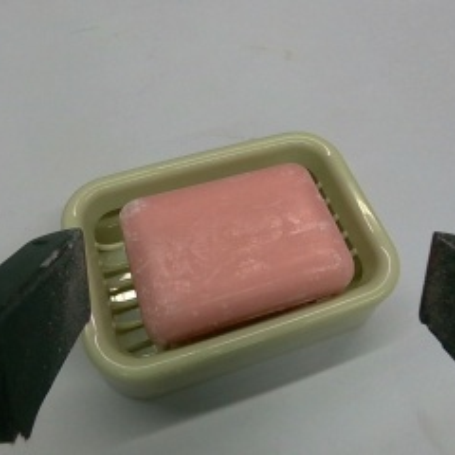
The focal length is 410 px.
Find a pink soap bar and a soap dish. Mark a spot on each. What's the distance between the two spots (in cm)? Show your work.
Pink soap bar: at (237, 251), depth ≈ 14.5 cm
Soap dish: at (145, 370), depth ≈ 13.7 cm
Gap across the image ≈ 5.0 cm
Depth gap = 14.5 - 13.7 = 0.8 cm
Total distance = sqrt(gap across the image^2 + depth gap^2) = sqrt(5.0^2 + 0.8^2) = 5.1 cm
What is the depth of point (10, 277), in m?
0.072
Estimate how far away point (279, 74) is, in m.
0.251
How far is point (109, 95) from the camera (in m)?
0.237
